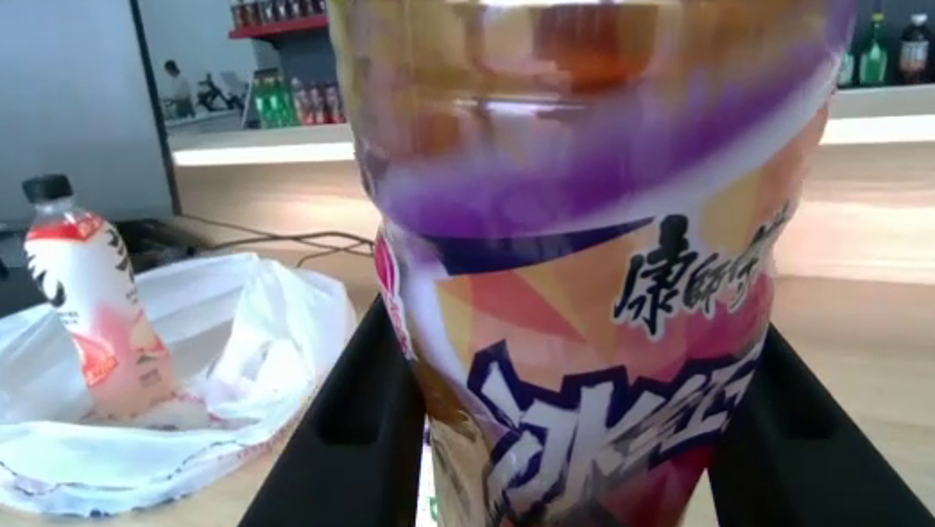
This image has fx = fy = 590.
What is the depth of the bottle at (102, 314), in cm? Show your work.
Physical size ≈ 20.9 cm
Endpoints: (41, 176), (144, 410)
Size in the image = √((144 - 41)² + (410 - 176)²) = 256 px
Depth = focal length × physical size / size in the image = 590 × 20.9 / 256 = 48.2 cm
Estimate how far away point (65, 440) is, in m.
0.423
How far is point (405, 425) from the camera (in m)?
0.088
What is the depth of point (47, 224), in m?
0.458
